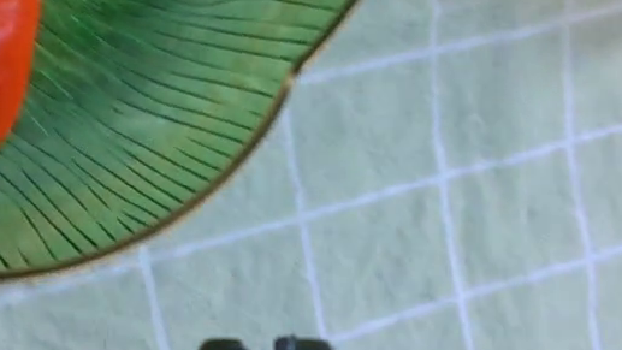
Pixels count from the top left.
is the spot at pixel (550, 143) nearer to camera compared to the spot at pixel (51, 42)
no
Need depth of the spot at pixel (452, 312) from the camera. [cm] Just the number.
33.8
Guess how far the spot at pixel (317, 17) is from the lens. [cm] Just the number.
27.0
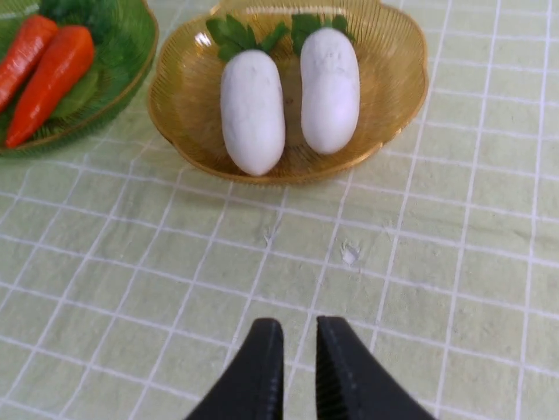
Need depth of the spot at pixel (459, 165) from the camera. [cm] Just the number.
43.9
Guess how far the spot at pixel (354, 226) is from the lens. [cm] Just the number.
41.8
